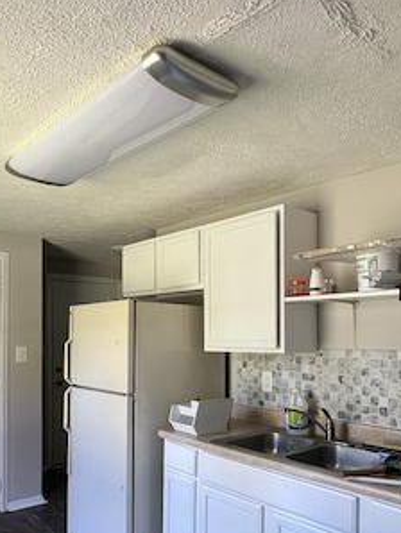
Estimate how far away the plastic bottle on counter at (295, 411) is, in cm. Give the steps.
Opposite edges: (295, 390), (298, 433)
Physical size ≈ 22.5 cm
Size in pixels = sqrt((298 - 295)^2 + (433 - 390)^2) = 43 px
Focal length ≈ 490 px
Distance = focal length * physical size / size in pixels = 490 * 22.5 / 43 = 256.4 cm
